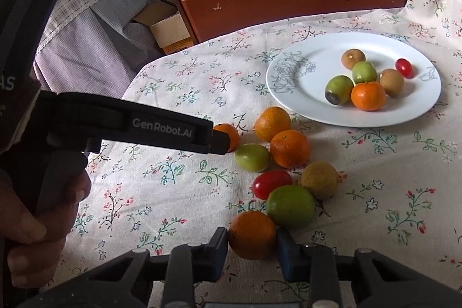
Order the white plate near (300, 72) and the orange near (251, 231) by distance to the camera: which is closest?
Answer:
The orange is closer.
What gripper opening do I need for the green fruit near (289, 205)?
Answer:
Probably around 32 millimetres.
Which has more distance from the camera: the green fruit near (289, 205) or the tomato near (268, 181)?
Answer:
My answer is the tomato.
Report the point-to-point distance between the tomato near (268, 181) and the orange near (251, 231).
Answer:
About 61 millimetres.
